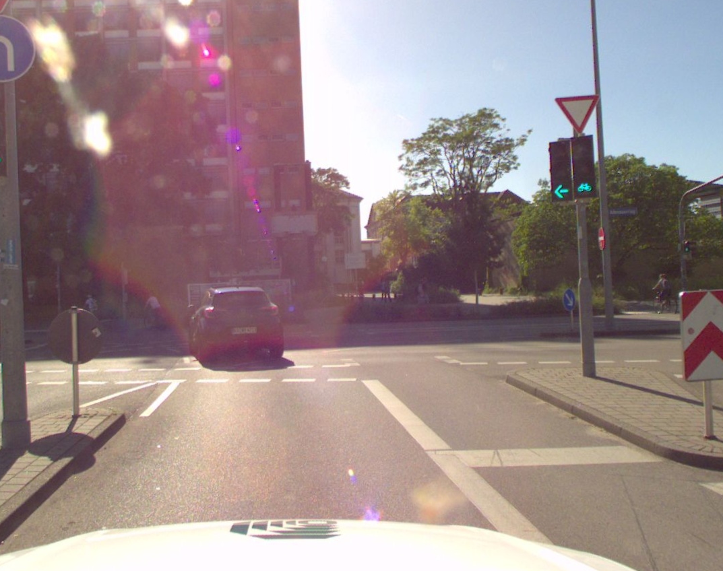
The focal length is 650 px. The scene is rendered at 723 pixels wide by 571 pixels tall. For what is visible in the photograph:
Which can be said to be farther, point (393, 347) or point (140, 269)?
point (140, 269)

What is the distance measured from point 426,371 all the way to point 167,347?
10445mm

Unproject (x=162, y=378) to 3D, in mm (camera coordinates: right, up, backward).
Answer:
(-3400, -1541, -10641)

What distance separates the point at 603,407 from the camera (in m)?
7.27

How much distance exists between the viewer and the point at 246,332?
1296cm

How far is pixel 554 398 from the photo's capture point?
8.02 metres

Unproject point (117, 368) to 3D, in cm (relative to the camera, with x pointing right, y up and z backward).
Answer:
(-484, -162, -1232)

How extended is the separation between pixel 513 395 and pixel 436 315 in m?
23.6

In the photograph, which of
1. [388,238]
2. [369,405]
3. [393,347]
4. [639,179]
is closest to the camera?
[369,405]

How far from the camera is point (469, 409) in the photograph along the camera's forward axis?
7.68 m

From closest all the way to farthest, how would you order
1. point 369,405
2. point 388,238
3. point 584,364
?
1. point 369,405
2. point 584,364
3. point 388,238

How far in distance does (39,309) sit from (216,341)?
4134 cm

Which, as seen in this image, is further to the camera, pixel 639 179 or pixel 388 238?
pixel 388 238

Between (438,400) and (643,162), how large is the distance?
34485 millimetres

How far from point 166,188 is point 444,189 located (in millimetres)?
30262

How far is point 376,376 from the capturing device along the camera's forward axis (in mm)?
10448

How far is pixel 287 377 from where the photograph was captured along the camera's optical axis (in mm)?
10337

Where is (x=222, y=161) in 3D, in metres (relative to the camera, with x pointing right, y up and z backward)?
(-15.75, 13.44, -70.19)

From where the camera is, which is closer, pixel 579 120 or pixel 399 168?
pixel 579 120

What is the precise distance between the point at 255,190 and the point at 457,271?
23.5m

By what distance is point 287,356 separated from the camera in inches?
541

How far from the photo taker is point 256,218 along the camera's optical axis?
7055 centimetres

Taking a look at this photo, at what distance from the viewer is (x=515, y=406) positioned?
7.84 meters
